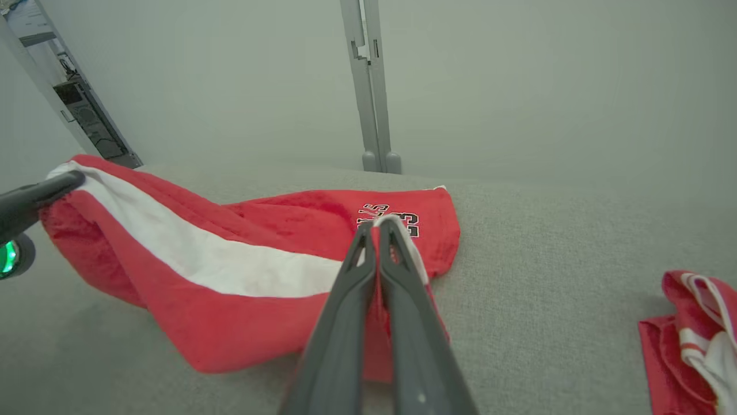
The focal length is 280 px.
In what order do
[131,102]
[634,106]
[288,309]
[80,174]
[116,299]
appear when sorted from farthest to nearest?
[131,102]
[634,106]
[116,299]
[80,174]
[288,309]

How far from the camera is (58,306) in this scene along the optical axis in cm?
29.0

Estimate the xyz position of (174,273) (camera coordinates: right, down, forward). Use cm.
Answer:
(-12.0, 4.3, 17.7)

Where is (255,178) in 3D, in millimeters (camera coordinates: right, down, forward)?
(-176, -42, 453)

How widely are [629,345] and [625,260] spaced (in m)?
0.088

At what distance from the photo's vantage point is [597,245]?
10.34 inches

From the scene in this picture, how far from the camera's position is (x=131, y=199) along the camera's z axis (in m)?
0.193

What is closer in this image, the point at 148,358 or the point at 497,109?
the point at 148,358

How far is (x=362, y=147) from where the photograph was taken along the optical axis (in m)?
0.765

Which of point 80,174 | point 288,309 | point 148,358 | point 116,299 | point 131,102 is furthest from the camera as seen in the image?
point 131,102

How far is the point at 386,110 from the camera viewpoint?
2.231 ft

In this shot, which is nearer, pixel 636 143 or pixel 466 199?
pixel 466 199

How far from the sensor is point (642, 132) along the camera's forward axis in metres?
0.529

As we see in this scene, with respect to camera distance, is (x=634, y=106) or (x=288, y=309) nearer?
(x=288, y=309)

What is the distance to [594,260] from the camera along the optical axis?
0.249 m

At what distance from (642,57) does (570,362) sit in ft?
1.855

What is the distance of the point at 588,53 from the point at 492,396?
588 mm

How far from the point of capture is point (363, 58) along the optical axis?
622 millimetres

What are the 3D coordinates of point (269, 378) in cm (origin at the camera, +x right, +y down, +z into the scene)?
(-7.0, 12.5, 20.3)

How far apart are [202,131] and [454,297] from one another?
3.190 ft

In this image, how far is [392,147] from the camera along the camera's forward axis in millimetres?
735

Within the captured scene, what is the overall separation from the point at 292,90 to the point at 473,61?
435 mm

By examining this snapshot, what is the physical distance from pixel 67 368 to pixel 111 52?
1017 mm
